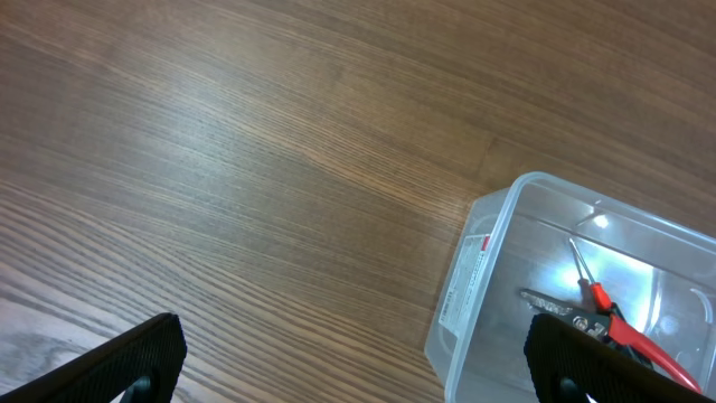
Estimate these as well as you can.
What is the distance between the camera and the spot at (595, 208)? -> The distance from the camera to the spot at (595, 208) is 27.6 cm.
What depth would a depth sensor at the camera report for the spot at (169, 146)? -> The distance from the camera to the spot at (169, 146) comes out to 33.3 cm.
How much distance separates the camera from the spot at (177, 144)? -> The camera depth at the spot at (177, 144) is 33.3 cm.
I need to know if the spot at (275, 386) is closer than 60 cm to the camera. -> yes
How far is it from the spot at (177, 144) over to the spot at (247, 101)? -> A string stretched from the spot at (177, 144) to the spot at (247, 101) would measure 7.6 cm.
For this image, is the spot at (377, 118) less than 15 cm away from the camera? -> no
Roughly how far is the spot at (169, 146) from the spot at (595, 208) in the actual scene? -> A straight line from the spot at (169, 146) to the spot at (595, 208) would be 36.5 cm long.
